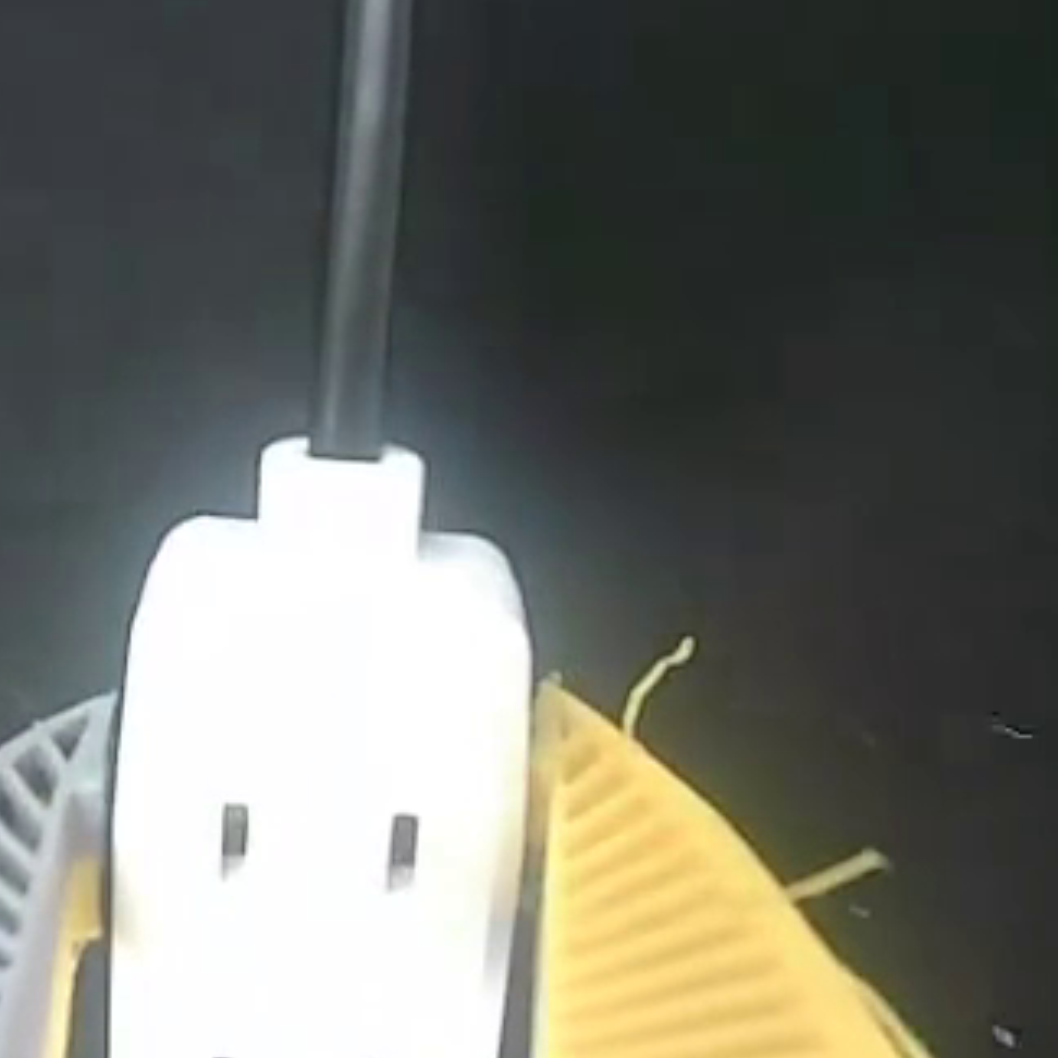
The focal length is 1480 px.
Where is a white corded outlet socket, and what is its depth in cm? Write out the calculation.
Pixel: (318, 798)
Edges: (116, 798), (520, 823)
Span in pixels = sqrt((520 - 116)^2 + (823 - 798)^2) = 405 px
True span: about 3.2 cm
Distance = focal length * true span / span in pixels = 1480 * 3.2 / 405 = 11.7 cm
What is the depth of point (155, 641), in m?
0.117
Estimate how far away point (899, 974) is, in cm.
21.5
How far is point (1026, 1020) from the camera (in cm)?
22.0
